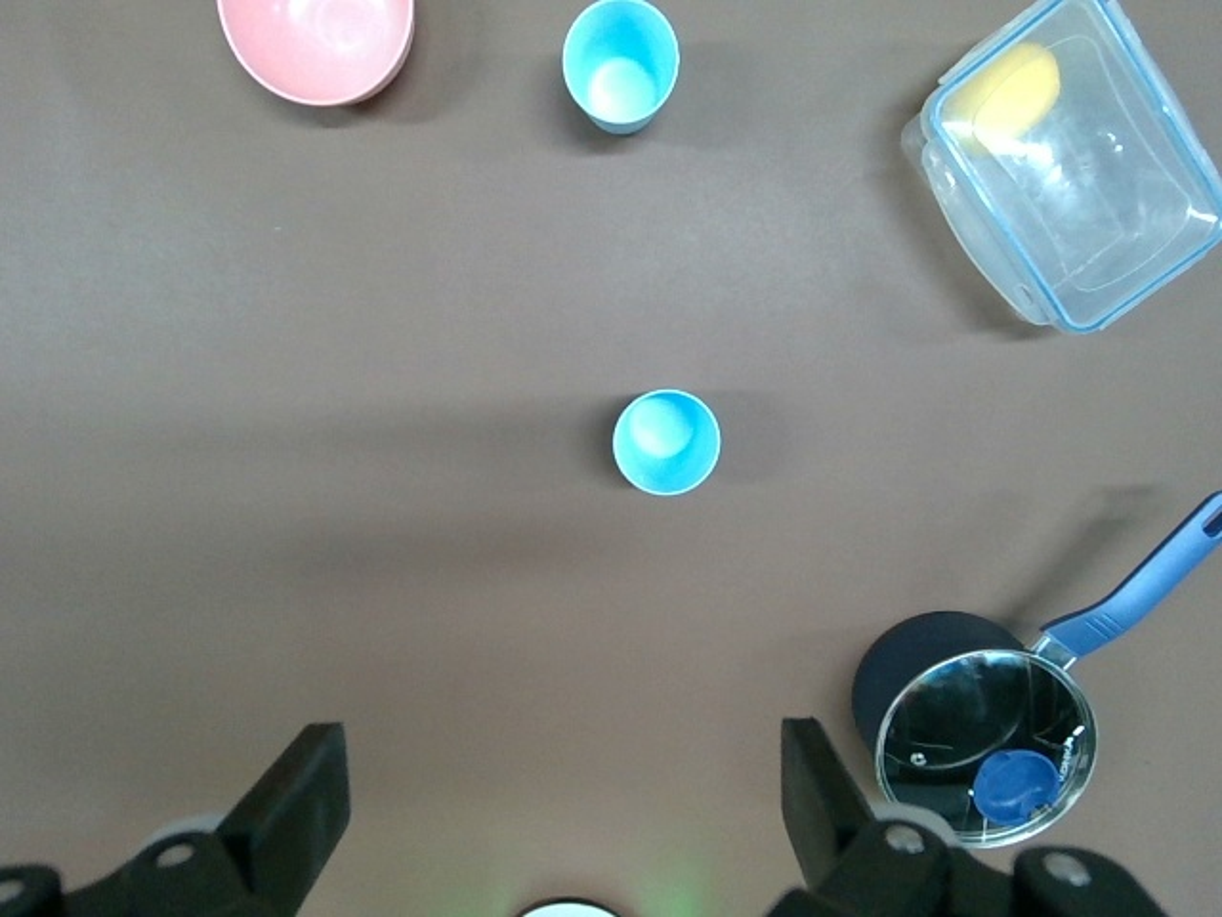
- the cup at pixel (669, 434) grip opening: 85 mm
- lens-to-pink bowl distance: 553 mm
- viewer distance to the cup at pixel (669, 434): 609 mm
